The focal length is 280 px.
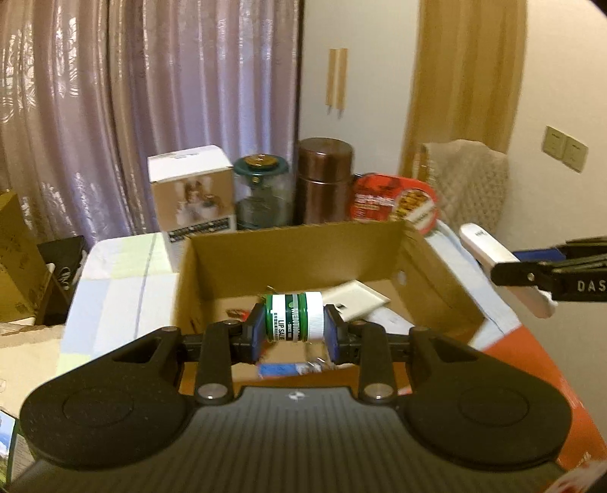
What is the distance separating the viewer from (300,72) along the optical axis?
45.62 inches

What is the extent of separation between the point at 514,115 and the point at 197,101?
128.8 centimetres

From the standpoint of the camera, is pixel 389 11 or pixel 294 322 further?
pixel 389 11

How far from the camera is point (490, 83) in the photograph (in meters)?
0.589

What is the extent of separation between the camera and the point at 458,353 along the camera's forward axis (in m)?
0.076

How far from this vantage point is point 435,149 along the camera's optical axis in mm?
609

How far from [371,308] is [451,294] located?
0.125m

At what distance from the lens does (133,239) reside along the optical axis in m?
0.551

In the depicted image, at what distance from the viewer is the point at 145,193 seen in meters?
1.242

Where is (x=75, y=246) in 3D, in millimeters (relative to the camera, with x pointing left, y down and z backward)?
(1184, 27, -1181)

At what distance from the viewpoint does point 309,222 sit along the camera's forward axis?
556mm

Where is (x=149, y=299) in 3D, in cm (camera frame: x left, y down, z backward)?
(24.9, 9.8, -42.7)

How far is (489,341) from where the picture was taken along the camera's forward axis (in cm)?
37.3

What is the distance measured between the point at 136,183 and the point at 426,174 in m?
1.213

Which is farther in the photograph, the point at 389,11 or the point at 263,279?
the point at 389,11

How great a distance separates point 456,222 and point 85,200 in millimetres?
1649

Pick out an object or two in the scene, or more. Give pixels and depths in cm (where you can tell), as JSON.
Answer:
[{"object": "red board", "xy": [531, 364]}, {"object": "white carton", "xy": [194, 193], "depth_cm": 41.9}, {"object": "open cardboard box", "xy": [288, 250], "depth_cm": 40.7}, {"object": "copper canister", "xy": [324, 178], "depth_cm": 50.0}, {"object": "red food tin", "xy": [395, 201], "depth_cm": 57.4}, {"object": "remote", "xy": [485, 246], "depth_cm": 19.3}]

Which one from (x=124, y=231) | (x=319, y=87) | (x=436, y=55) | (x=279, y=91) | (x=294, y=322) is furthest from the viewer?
(x=124, y=231)
